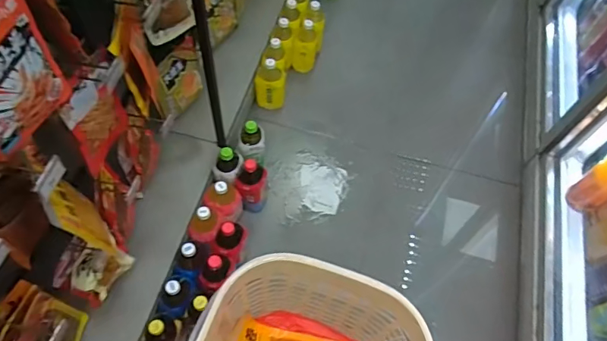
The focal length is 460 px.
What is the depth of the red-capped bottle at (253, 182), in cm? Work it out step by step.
Edges: (254, 158), (248, 211)
Actual size ~ 15.0 cm
Size in the image = sqrt((254 - 248)**2 + (211 - 158)**2) = 53 px
Distance = focal length * actual size / size in the image = 460 * 15.0 / 53 = 130.2 cm
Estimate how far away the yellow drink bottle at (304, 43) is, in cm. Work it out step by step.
Edges: (306, 19), (303, 73)
Actual size ~ 18.7 cm
Size in the image = sqrt((306 - 303)**2 + (73 - 19)**2) = 54 px
Distance = focal length * actual size / size in the image = 460 * 18.7 / 54 = 159.3 cm
